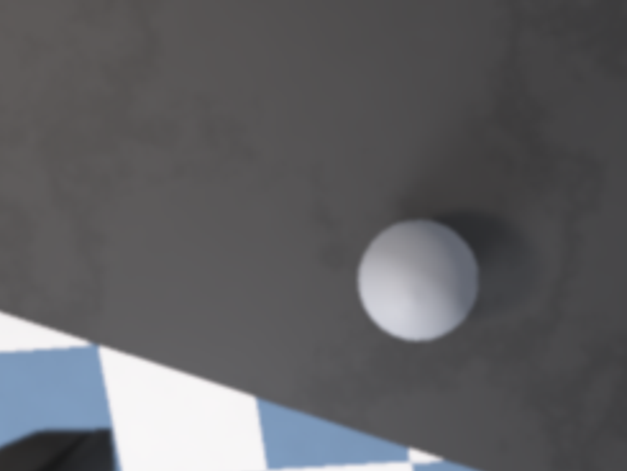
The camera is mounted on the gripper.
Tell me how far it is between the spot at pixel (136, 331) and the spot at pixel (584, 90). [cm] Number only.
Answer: 19.8
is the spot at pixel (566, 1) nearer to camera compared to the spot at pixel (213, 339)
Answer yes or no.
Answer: Yes
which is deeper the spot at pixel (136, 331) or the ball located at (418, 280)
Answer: spot at pixel (136, 331)
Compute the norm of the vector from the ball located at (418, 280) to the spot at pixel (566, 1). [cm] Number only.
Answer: 11.2
